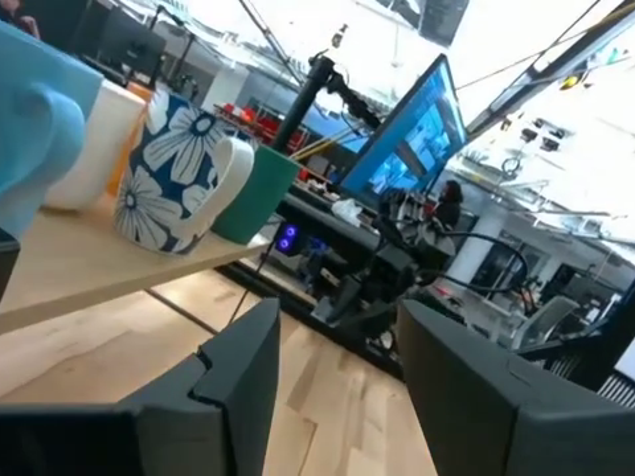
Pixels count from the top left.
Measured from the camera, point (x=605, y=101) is 151 inches away.
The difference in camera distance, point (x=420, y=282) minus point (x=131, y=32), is -131 inches.
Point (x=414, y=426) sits 19 inches from the camera.
